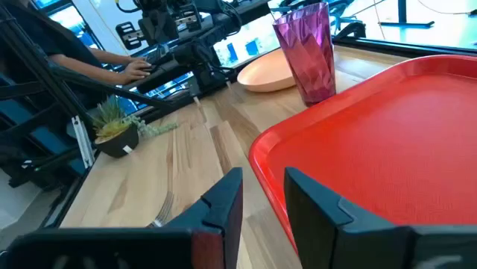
- How far is the tray at (381,142) from where the fingertips are, in inches?
- 10.4 inches
